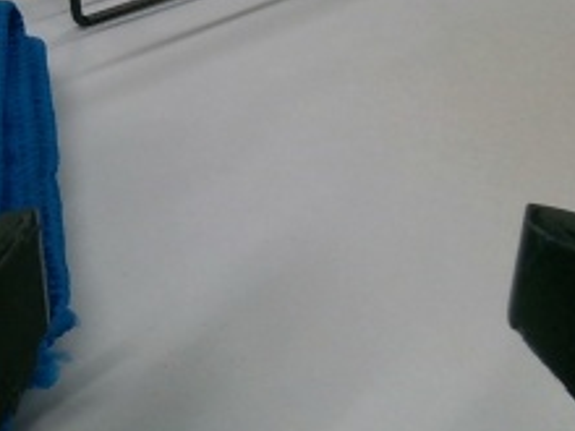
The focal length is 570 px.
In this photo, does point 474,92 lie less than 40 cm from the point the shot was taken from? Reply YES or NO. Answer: YES
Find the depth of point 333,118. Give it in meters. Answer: Approx. 0.223 m
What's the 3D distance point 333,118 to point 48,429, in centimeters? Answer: Approx. 14.8 cm
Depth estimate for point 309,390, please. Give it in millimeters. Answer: Approx. 155 mm
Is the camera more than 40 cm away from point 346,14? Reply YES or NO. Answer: NO
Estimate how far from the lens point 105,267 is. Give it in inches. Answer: Approx. 6.4 in
